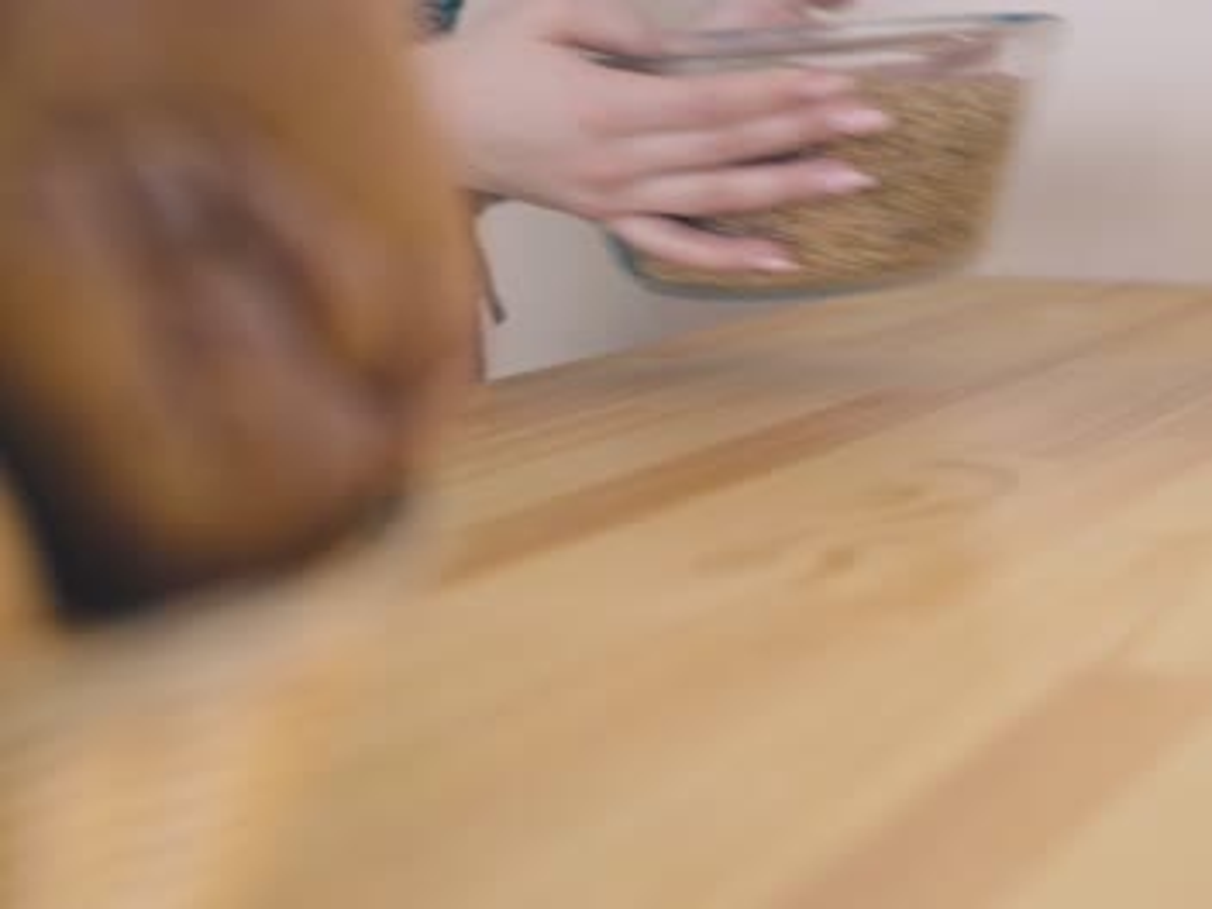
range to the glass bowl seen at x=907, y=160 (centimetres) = 115
